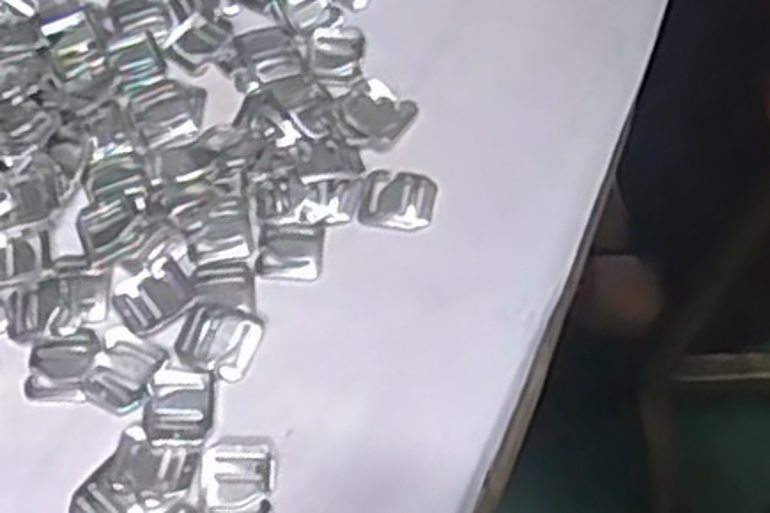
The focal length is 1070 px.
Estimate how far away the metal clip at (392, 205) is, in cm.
50.8
